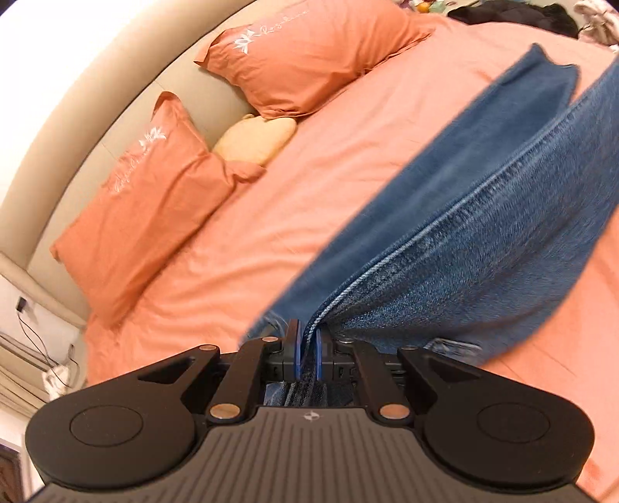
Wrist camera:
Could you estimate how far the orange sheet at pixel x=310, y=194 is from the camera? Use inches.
The z-distance from the camera to the orange sheet at pixel x=310, y=194 is 21.8 in.
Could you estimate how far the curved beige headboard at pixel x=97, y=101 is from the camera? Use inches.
The z-distance from the camera to the curved beige headboard at pixel x=97, y=101 is 25.9 in.
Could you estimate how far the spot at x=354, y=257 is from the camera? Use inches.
The z-distance from the camera to the spot at x=354, y=257 is 15.2 in.
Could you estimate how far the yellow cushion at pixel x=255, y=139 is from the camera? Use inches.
The z-distance from the camera to the yellow cushion at pixel x=255, y=139 is 28.8 in.
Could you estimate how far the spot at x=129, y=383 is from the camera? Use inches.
The z-distance from the camera to the spot at x=129, y=383 is 2.5 in.
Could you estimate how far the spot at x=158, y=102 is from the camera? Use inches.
The z-distance from the camera to the spot at x=158, y=102 is 28.3 in.
